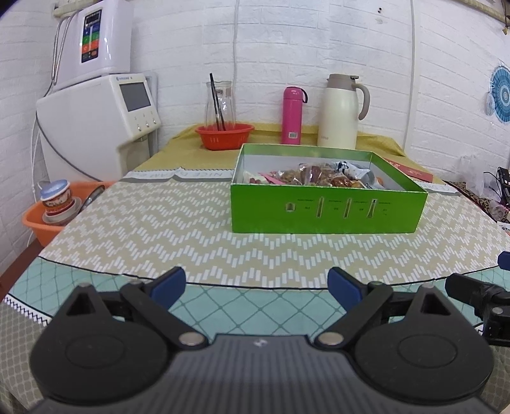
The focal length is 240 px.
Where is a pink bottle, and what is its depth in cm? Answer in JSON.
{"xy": [293, 115], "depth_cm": 70.1}
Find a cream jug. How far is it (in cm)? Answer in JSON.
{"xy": [343, 112], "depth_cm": 65.0}
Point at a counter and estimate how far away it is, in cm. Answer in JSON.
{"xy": [159, 229], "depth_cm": 30.7}
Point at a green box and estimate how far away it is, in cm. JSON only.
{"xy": [328, 210], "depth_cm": 28.8}
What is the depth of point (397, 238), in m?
0.300
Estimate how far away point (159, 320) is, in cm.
6.5
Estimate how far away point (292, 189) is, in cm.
27.5
